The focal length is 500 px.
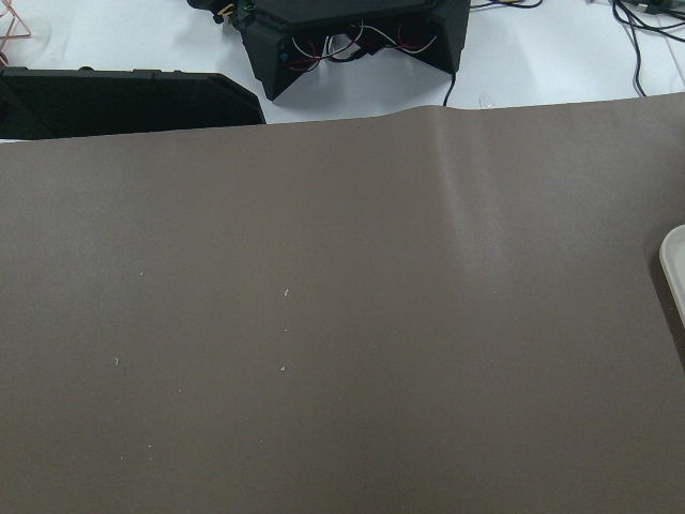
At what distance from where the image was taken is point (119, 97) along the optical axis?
0.57 meters

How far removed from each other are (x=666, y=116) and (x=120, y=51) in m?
0.75

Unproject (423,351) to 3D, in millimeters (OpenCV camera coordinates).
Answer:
(69, 80, 432)

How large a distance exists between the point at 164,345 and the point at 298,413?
0.14m

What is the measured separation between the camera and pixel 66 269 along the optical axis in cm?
49.9

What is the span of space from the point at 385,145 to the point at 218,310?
242mm

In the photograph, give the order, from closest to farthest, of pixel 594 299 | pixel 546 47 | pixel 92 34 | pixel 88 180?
pixel 594 299 < pixel 88 180 < pixel 546 47 < pixel 92 34

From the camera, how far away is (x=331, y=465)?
40.0 centimetres

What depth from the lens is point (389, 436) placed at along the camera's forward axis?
0.41 meters

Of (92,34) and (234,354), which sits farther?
(92,34)

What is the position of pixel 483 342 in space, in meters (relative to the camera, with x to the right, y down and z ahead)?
(0.121, 0.071, 0.431)

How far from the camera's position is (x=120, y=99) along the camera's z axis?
0.57m

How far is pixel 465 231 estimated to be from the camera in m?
0.48

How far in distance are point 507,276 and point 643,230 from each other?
0.14 m

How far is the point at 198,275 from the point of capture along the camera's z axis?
1.584 feet

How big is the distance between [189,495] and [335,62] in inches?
23.16

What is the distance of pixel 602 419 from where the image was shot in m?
0.40

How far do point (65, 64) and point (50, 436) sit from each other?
601mm

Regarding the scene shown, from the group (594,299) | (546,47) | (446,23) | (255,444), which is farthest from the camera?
(546,47)

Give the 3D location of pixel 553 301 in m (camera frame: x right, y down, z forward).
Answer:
(0.186, 0.037, 0.441)

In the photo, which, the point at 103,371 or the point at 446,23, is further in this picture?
the point at 446,23

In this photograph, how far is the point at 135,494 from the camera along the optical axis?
1.322 ft
